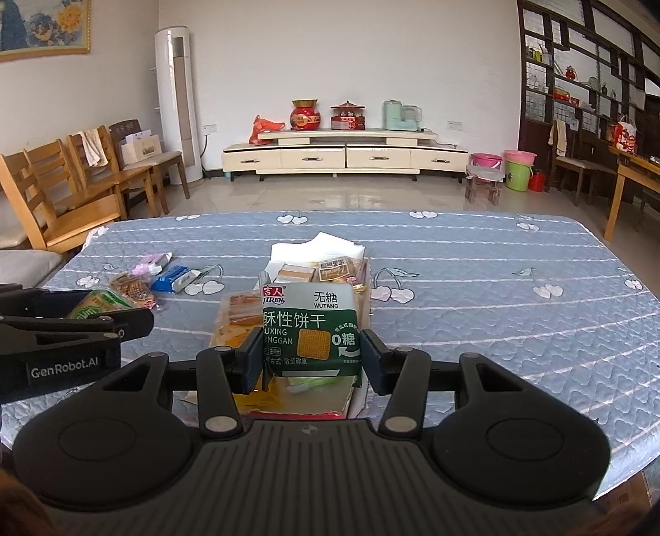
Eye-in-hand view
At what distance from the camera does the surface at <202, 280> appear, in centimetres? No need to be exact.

The depth is 44 centimetres.

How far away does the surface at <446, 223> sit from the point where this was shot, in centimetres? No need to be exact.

Maybe 57 centimetres.

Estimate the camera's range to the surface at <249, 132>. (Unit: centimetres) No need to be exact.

Roughly 253 centimetres.

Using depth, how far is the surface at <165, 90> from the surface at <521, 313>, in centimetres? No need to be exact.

Around 283 centimetres.

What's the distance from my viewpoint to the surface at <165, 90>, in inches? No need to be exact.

Looks like 82 inches.

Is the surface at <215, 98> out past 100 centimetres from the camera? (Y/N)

Y.

